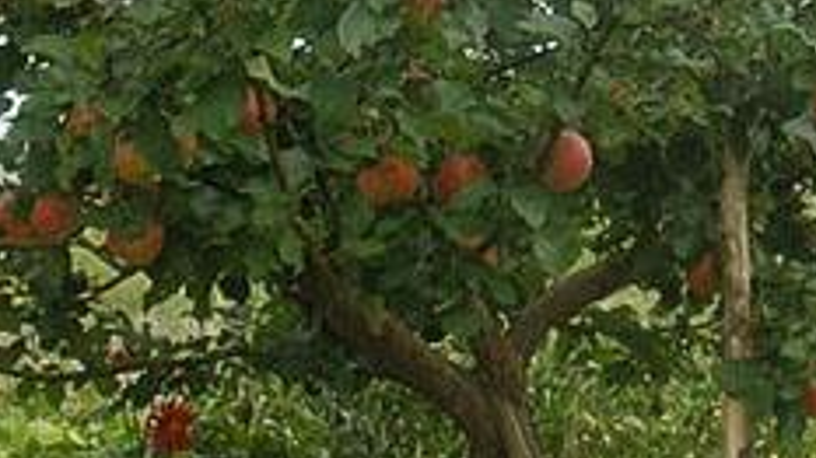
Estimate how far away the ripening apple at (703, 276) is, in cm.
372.5
